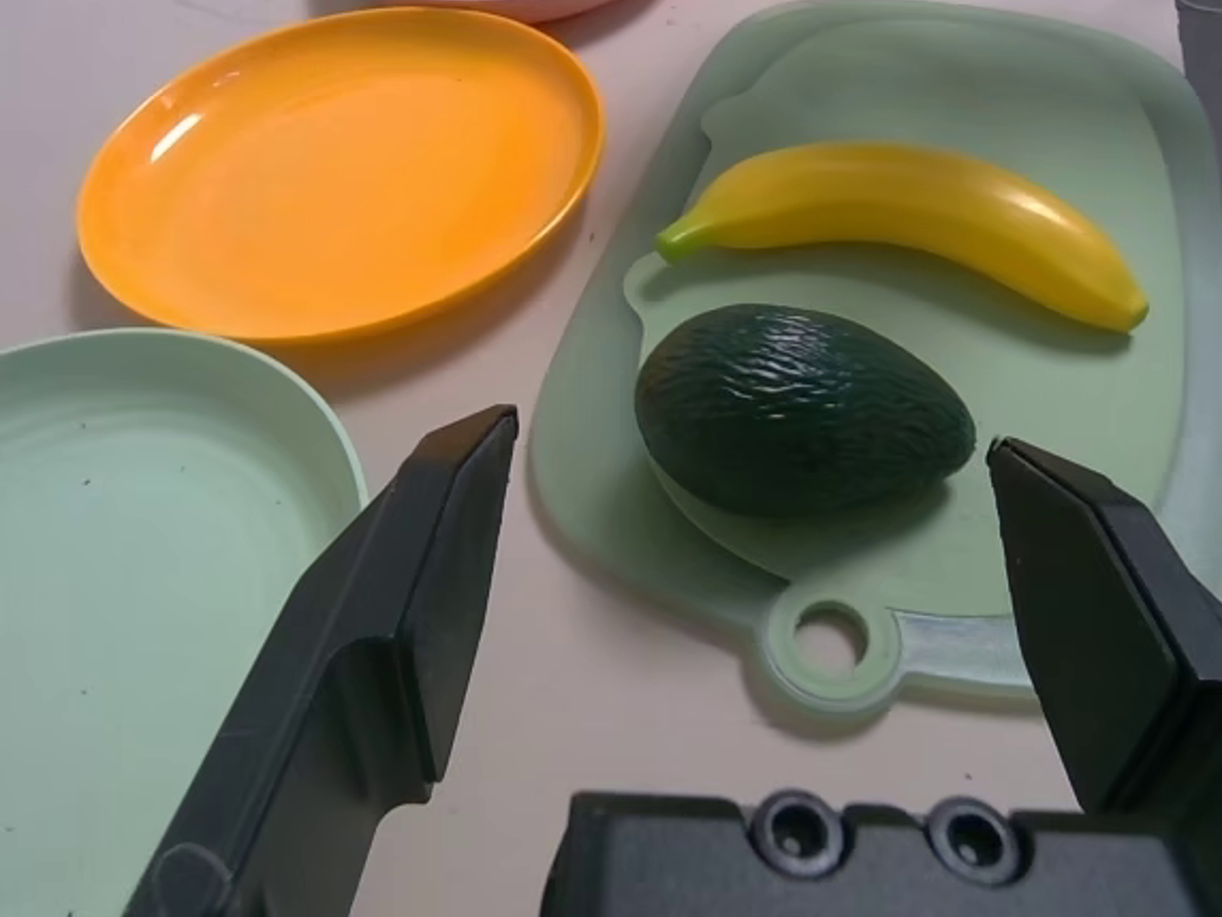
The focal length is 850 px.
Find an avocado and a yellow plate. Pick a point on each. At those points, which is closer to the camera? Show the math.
Avocado: pixel (780, 413), depth ≈ 20.2 cm
Yellow plate: pixel (349, 169), depth ≈ 35.3 cm
Compare the depths: 20.2 < 35.3
Closer: avocado
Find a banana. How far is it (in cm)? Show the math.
Location: (962, 210)
Edge pixels: (706, 190), (1120, 254)
Size in the image = sqrt((1120 - 706)^2 + (254 - 190)^2) = 419 px
Physical size ≈ 13.8 cm
Depth = focal length * physical size / size in the image = 850 * 13.8 / 419 = 28.0 cm
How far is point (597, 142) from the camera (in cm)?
33.0
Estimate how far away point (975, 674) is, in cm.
21.1
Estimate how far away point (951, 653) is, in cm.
21.4
